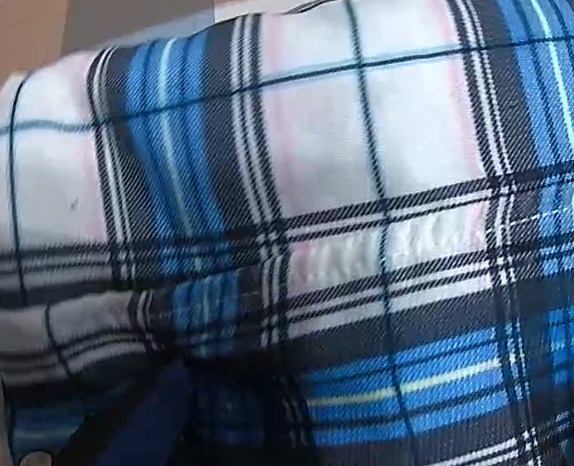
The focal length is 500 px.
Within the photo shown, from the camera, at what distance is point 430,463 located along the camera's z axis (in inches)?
3.57

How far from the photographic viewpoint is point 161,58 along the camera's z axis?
0.104 meters

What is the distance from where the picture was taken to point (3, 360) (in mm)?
111

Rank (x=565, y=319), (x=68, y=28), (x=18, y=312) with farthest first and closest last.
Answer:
(x=68, y=28) > (x=18, y=312) > (x=565, y=319)

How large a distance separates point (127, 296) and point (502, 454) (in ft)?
0.286

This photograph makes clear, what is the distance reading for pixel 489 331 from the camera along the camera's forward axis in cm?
9.0

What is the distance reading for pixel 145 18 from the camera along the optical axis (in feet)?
0.524

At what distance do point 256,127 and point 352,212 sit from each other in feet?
0.084

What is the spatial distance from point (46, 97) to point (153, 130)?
0.033 meters

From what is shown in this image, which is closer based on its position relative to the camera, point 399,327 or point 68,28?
point 399,327

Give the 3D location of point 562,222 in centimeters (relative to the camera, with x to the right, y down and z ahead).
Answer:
(5.4, -0.2, 8.8)

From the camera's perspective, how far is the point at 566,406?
0.087 metres

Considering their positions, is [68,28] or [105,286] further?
[68,28]

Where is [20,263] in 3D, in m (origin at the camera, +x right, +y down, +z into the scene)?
(-0.066, 0.008, 0.109)

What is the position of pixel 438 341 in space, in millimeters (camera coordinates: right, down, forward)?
(29, 21, 91)

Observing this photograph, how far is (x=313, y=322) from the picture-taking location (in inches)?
3.79

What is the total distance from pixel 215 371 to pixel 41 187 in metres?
0.058

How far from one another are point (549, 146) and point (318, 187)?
0.047 metres

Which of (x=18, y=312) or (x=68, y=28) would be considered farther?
(x=68, y=28)

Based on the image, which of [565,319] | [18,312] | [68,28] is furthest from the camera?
[68,28]

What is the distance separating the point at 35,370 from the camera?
0.110 metres

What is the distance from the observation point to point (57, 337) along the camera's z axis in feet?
0.358
